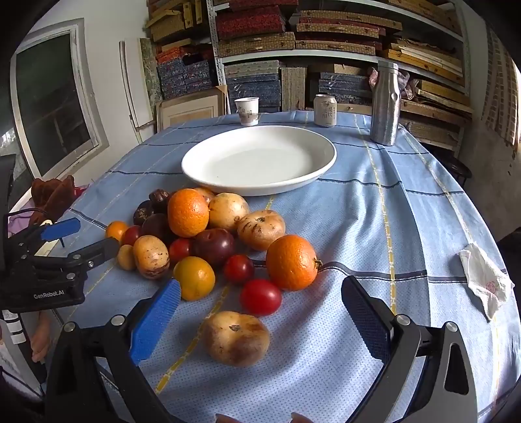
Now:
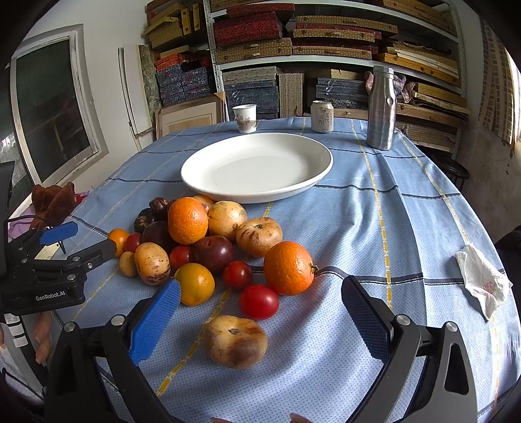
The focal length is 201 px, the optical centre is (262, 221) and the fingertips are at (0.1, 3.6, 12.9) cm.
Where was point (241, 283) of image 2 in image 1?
[242, 277]
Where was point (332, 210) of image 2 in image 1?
[336, 204]
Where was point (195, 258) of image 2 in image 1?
[195, 252]
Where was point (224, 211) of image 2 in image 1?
[225, 203]
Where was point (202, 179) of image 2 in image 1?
[203, 171]
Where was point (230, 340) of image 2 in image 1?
[231, 337]
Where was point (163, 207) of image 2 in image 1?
[163, 199]
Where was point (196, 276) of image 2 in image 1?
[196, 270]
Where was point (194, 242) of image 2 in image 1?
[194, 235]
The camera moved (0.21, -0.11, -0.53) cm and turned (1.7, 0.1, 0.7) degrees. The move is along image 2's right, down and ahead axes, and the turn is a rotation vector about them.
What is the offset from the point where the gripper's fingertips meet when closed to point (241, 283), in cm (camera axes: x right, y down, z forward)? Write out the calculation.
Same point in image 1: (242, 277)
Lens distortion: small
With the camera's turn undone = (242, 277) rotated by (-1.7, -0.1, -0.7) degrees = (242, 284)
Disparity in x = 242 - 241 = 1 px, too small to triangulate
Depth by eye ≈ 16.6 cm
Right of the camera ≈ -1.8 cm
Down from the camera ≈ 5.3 cm
Offset = (right, down, depth) - fingertips = (-1.8, 5.3, 16.6) - (0.1, 3.6, 12.9) = (-1.9, 1.7, 3.7) cm
Between the fingers? no
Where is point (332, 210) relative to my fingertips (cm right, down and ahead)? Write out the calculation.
Same point in image 1: (336, 204)
Lens distortion: small
With the camera's turn undone = (336, 204) rotated by (-1.7, -0.1, -0.7) degrees = (335, 209)
Disparity in x = 335 - 332 = 3 px, too small to triangulate
Depth by eye ≈ 25.0 cm
Right of the camera ≈ 9.2 cm
Down from the camera ≈ -1.5 cm
Offset = (right, down, depth) - fingertips = (9.2, -1.5, 25.0) - (0.1, 3.6, 12.9) = (9.1, -5.1, 12.1) cm
Between the fingers? no
